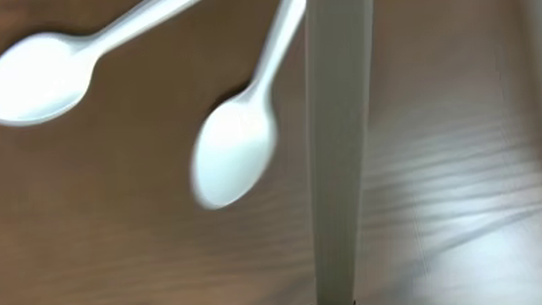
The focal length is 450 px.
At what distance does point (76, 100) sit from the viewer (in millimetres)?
251

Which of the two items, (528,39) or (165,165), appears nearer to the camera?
(528,39)

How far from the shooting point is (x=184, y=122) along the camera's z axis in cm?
25.1

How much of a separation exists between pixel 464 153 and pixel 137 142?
0.587ft

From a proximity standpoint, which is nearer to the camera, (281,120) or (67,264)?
(281,120)

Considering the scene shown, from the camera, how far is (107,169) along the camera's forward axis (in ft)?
0.889

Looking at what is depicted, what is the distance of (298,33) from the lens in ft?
0.727

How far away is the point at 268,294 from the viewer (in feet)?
0.925

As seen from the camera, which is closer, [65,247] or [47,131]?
[47,131]

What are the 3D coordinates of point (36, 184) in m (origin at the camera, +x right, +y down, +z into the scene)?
(-0.139, 0.020, 0.285)

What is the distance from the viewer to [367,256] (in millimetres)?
259

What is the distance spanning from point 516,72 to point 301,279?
0.169 metres

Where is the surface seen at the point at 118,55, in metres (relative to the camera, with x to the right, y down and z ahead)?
(-0.077, -0.050, 0.244)

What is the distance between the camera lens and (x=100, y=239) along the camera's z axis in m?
0.291

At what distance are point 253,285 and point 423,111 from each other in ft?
0.490

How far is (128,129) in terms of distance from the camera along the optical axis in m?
0.259

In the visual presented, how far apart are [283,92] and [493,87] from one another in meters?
0.106
